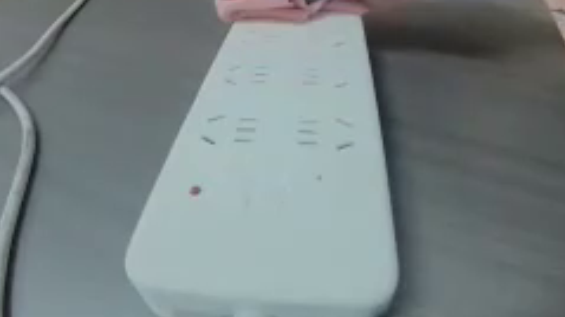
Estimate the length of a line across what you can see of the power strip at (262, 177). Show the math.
Actual size ~ 8.3 cm
Edge pixels: (157, 177), (386, 177)
Size in pixels = 386 - 157 = 229 px
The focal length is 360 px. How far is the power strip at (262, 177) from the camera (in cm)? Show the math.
Distance from the camera = focal length * actual size / size in pixels = 360 * 8.3 / 229 = 13.0 cm
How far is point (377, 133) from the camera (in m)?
0.144
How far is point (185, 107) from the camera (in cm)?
20.8
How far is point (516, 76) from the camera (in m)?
0.229
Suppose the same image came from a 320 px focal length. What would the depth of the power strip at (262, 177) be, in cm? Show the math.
Distance from the camera = focal length * actual size / size in pixels = 320 * 8.3 / 229 = 11.6 cm
